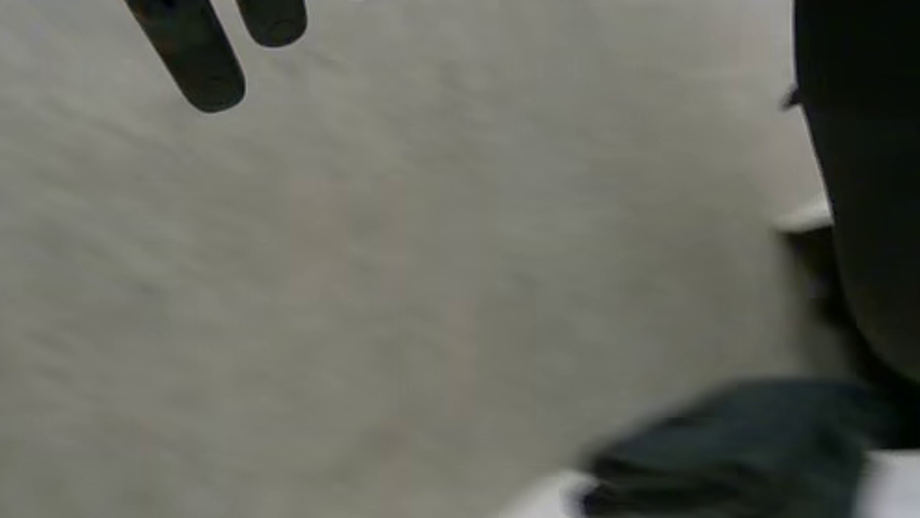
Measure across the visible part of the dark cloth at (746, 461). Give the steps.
True span ~ 22.0 cm
Endpoints: (596, 452), (862, 469)
Span in pixels = sqrt((862 - 596)**2 + (469 - 452)**2) = 267 px
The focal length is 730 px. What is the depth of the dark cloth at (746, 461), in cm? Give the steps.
Depth = focal length * true span / span in pixels = 730 * 22.0 / 267 = 60.1 cm
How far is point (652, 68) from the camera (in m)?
1.428
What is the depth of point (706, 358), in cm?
135.5
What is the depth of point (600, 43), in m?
1.313
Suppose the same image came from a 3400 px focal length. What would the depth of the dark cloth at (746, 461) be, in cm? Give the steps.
Depth = focal length * true span / span in pixels = 3400 * 22.0 / 267 = 280.1 cm
